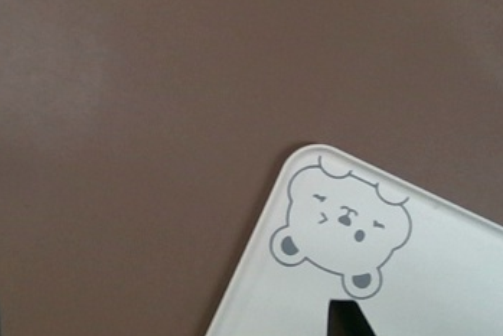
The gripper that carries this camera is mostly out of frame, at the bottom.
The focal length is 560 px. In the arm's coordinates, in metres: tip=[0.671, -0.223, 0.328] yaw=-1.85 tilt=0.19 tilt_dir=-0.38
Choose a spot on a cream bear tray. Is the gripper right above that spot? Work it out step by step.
Cream bear tray: at (464, 300)
Going straight down, the gripper lands at: (182, 228)
Gap right in the picture ≈ 0.246 m
Gap up in the picture ≈ -0.069 m
Picture right, in the arm's axes = (cos(yaw), sin(yaw)) = (cos(-1.85), sin(-1.85)) = (-0.276, -0.961)
Picture up, in the arm's axes = (-sin(yaw), cos(yaw)) = (0.961, -0.276)
Move = gap right × picture right + gap up × picture up = 0.246 × (-0.276, -0.961) + (-0.069) × (0.961, -0.276) = (-0.134, -0.217) m
Goal = tip + move = (0.671, -0.223) + (-0.134, -0.217) = (0.537, -0.440) m
Distance to move = √((-0.134)² + (-0.217)²) = 0.255 m
Lined up (within 0.02 m)? 0.255 ≥ 0.02, so no
